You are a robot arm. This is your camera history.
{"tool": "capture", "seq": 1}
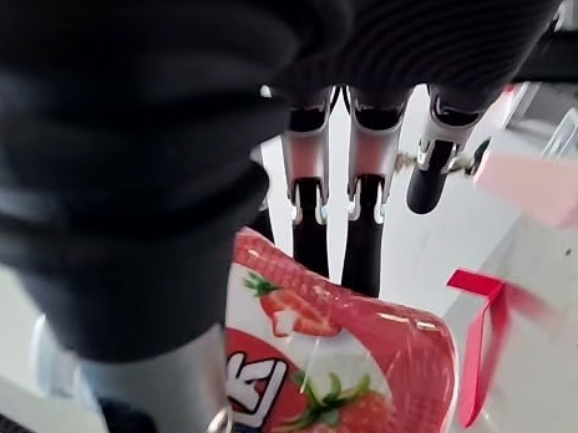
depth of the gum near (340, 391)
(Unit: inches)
3.7 in.
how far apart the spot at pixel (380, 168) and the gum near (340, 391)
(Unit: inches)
3.6 in.
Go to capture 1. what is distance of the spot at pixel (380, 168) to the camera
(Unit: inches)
6.1 in.
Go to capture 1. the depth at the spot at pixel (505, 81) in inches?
3.5 in.
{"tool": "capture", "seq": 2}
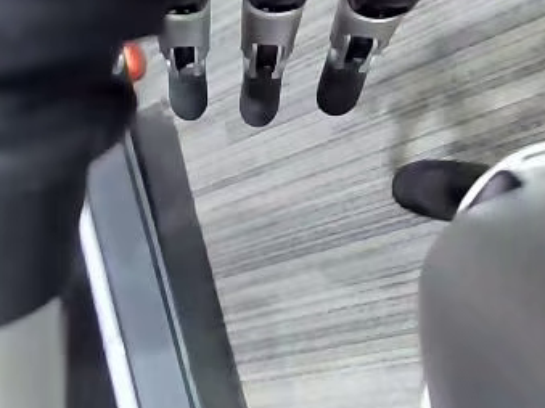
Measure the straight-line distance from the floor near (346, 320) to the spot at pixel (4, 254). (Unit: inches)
24.6 in.
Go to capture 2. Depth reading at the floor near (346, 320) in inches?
25.7 in.
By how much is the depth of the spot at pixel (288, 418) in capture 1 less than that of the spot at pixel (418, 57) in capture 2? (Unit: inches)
21.2 in.
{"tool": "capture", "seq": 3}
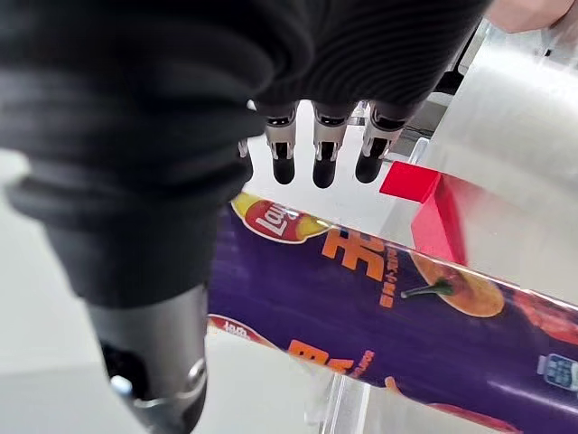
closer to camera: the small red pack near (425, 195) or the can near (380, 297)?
The can.
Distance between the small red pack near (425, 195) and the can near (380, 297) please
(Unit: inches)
13.9 in.
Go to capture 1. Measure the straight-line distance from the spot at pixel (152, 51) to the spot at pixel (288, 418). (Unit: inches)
3.5 in.
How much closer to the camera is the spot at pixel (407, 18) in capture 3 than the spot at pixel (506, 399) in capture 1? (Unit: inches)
12.0 in.
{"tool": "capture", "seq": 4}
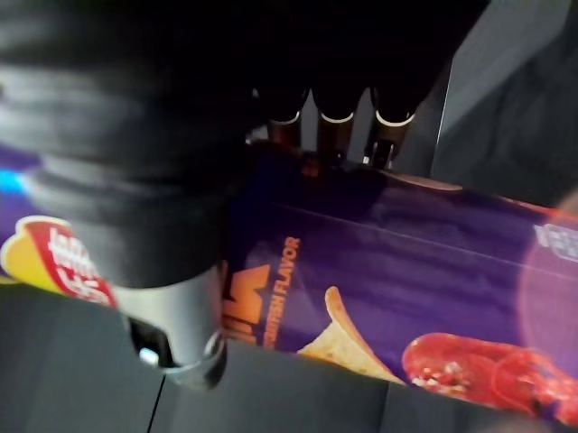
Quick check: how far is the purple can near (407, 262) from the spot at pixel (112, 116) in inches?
3.1 in.
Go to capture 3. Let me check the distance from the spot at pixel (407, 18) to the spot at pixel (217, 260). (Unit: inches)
3.4 in.
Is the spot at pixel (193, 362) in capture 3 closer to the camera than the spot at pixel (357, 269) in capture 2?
Yes.
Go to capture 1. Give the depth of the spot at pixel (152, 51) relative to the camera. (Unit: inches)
1.8 in.
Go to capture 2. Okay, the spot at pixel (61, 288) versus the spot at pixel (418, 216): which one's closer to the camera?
The spot at pixel (61, 288).
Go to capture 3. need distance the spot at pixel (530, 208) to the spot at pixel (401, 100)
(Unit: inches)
7.6 in.
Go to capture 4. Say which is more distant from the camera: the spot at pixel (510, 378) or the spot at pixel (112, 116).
The spot at pixel (510, 378).
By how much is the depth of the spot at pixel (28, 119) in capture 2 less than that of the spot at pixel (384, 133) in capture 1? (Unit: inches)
3.7 in.
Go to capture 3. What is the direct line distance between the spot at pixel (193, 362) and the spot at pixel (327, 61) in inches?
3.3 in.
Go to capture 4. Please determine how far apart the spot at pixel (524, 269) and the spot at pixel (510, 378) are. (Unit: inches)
1.3 in.
